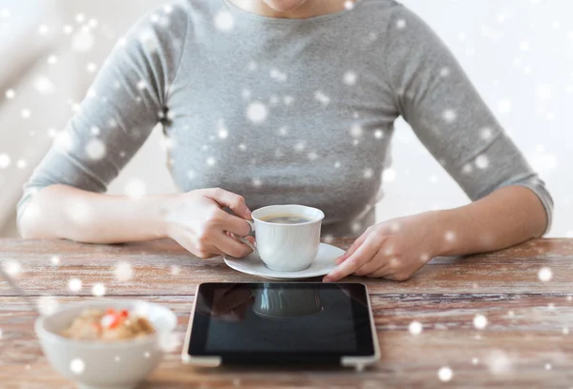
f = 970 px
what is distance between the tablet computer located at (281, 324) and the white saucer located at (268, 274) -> 14.8 cm
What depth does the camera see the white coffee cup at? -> 113.1 cm
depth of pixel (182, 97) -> 141.9 cm
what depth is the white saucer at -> 114.0 cm
